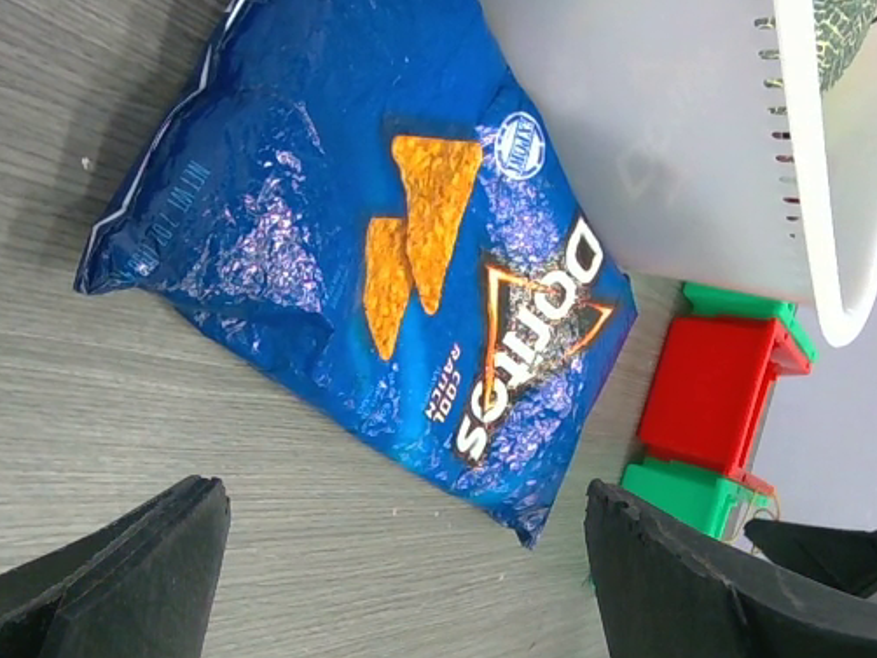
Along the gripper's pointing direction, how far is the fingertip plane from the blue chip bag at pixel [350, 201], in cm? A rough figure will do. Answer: 12
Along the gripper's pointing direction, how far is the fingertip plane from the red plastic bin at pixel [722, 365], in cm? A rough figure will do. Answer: 26
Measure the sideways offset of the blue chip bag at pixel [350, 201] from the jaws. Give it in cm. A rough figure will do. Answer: left: 2
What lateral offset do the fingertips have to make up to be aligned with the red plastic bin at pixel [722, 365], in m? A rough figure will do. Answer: right: 0.23
